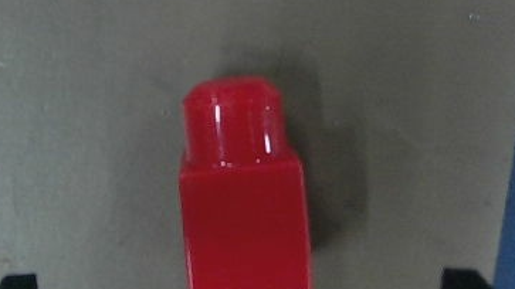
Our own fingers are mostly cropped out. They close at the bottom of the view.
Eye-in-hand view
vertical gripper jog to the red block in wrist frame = up 1.0 inches
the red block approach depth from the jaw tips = 0.2 inches
